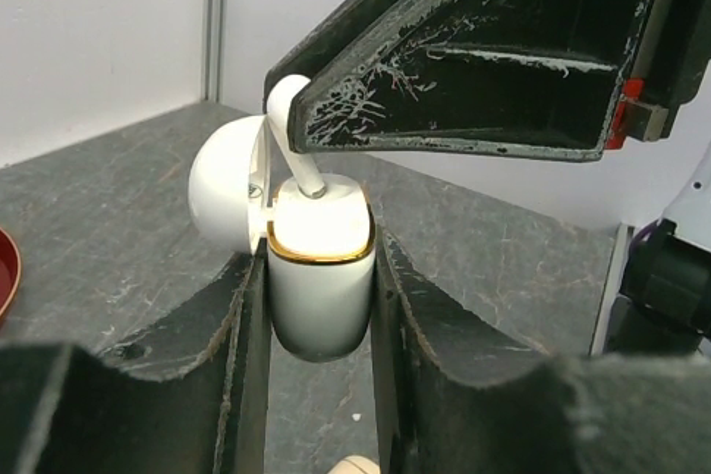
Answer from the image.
**Question:** the lid at 229,176 broader than 4.7 centimeters
Reply YES or NO.
**Answer:** NO

**Question:** What's the real length of the lid at 229,176, longest dimension? Roughly is fine.
**Answer:** 3 centimeters end to end.

**Question:** From where this photo was taken, how far away is the lid at 229,176? Roughly is fine.
**Answer:** 13 centimeters or so.

